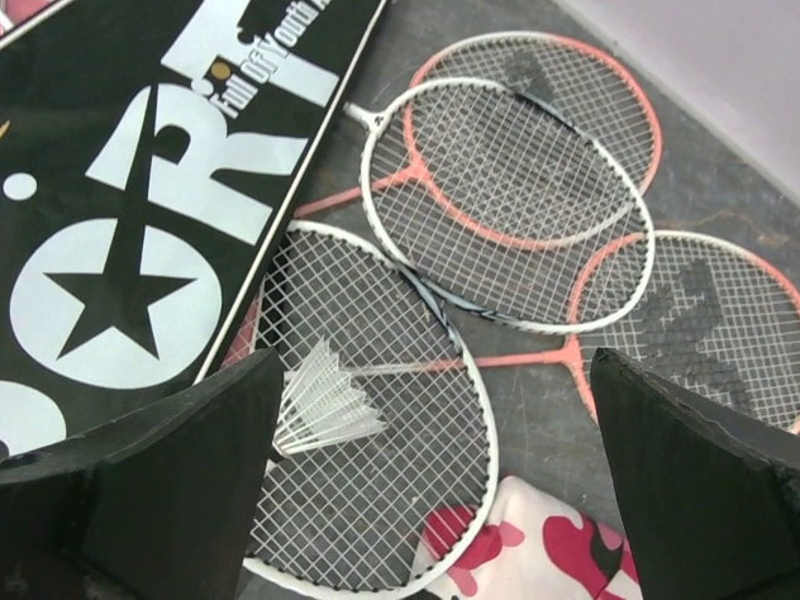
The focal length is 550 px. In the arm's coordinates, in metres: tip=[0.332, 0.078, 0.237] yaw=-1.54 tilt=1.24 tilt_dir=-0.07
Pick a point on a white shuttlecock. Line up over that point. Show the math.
White shuttlecock: pixel (327, 413)
Going straight down, the gripper lands at: (359, 421)
Error right in the image ≈ -0.017 m
Error up in the image ≈ 0.005 m
Image right, in the arm's axes = (cos(yaw), sin(yaw)) = (cos(-1.54), sin(-1.54)) = (0.031, -1.000)
Image up, in the arm's axes = (-sin(yaw), cos(yaw)) = (1.000, 0.031)
Move = error right × image right + error up × image up = -0.017 × (0.031, -1.000) + 0.005 × (1.000, 0.031) = (0.004, 0.017) m
New position = tip + move = (0.332, 0.078) + (0.004, 0.017) = (0.336, 0.095) m
Distance to move = √(0.004² + 0.017²) = 0.017 m
Already lined up (within 0.02 m)? 0.017 < 0.02, so yes
